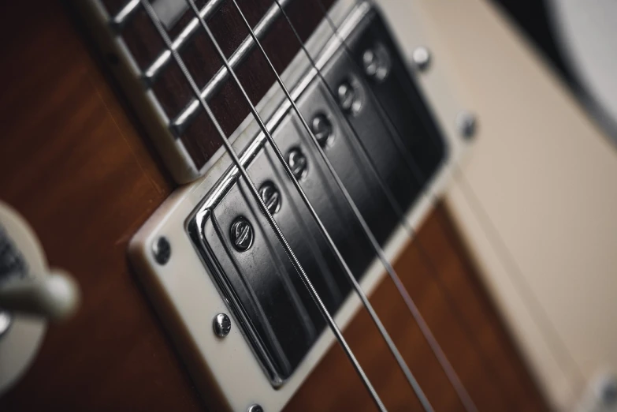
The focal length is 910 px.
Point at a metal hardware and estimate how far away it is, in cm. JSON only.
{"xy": [265, 256], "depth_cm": 18.3}
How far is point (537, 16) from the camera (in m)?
0.242
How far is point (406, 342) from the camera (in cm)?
22.2
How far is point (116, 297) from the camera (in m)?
0.167
